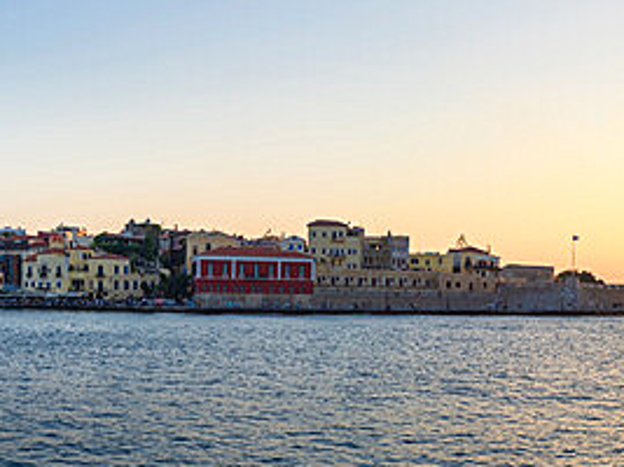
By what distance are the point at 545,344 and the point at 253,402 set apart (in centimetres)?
3706

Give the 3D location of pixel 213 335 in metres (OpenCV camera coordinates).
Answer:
(-4.67, 4.82, 65.68)

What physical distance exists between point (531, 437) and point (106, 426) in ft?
22.5

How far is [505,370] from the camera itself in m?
42.1

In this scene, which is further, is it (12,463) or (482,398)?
(482,398)

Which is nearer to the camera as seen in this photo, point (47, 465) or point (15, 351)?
point (47, 465)

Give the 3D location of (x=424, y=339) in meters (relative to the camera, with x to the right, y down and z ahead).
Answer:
(4.78, 4.78, 64.40)

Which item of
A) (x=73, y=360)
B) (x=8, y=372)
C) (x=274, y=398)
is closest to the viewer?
(x=274, y=398)

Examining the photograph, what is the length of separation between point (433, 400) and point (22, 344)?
985 inches

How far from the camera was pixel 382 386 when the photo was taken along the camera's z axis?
33.5 metres

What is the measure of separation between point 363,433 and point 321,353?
25.7 metres

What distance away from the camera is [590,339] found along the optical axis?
70.2 m

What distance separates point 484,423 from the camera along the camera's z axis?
25523 mm

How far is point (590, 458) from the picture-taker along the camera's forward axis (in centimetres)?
2110

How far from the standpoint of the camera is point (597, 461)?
20890 millimetres

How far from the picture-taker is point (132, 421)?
23.7 meters

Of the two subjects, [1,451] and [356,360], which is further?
[356,360]

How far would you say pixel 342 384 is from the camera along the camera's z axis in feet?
111

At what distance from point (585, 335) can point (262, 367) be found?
40.6 meters

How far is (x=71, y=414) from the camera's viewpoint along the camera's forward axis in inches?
967

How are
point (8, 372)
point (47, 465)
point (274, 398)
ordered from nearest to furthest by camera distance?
point (47, 465) → point (274, 398) → point (8, 372)

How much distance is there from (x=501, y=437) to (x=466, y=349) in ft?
107

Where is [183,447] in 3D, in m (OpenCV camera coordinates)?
(-1.89, 3.17, 20.39)
